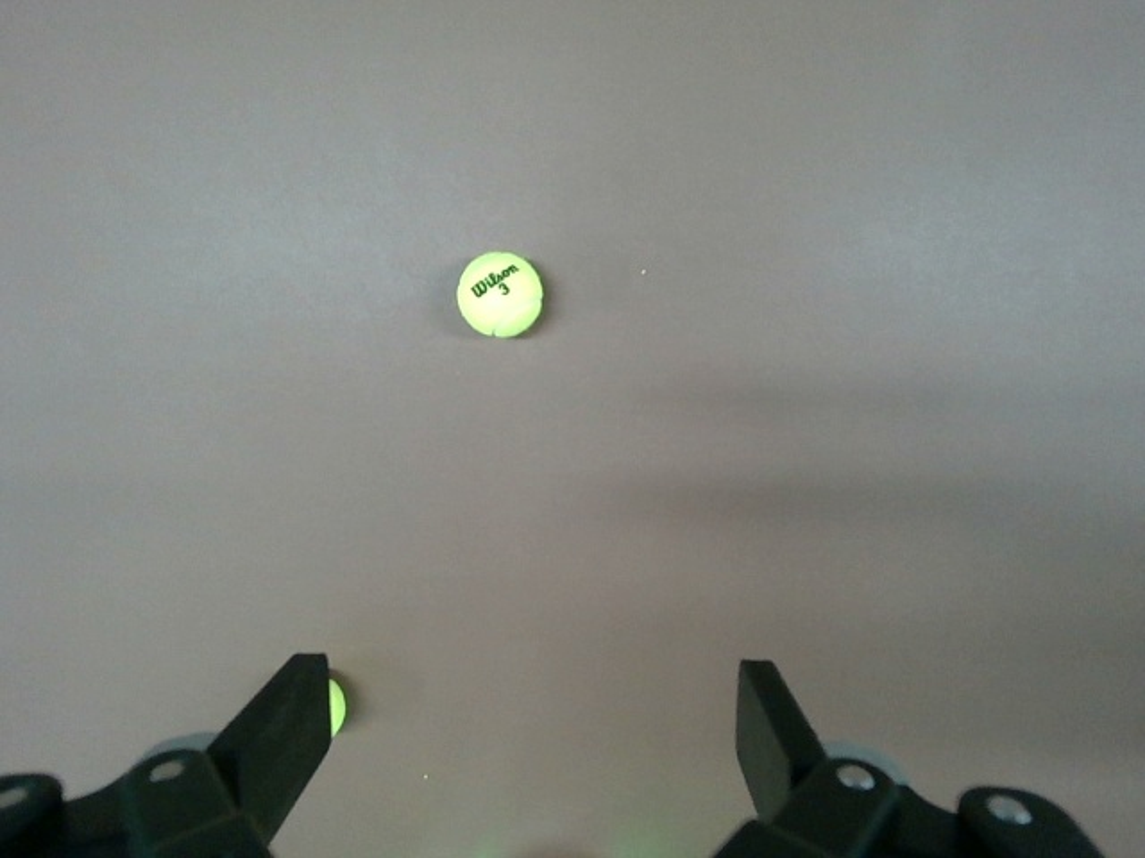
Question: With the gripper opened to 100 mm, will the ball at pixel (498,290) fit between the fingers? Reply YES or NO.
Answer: YES

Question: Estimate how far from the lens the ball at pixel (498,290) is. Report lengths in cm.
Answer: roughly 53.8 cm

